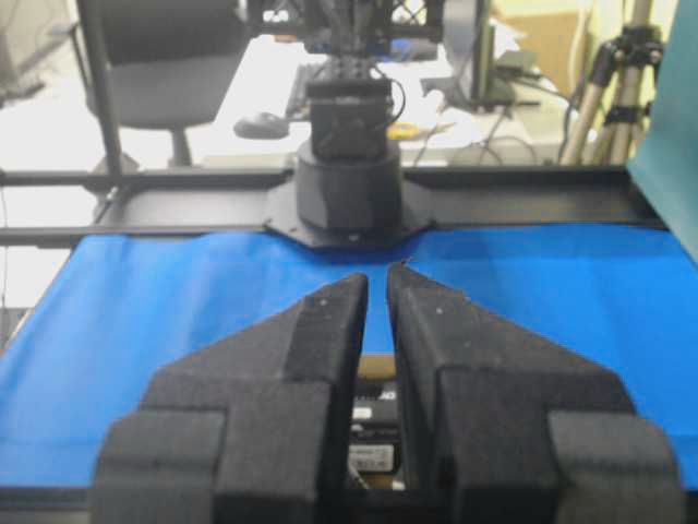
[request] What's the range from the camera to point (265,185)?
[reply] Roughly 795 millimetres.
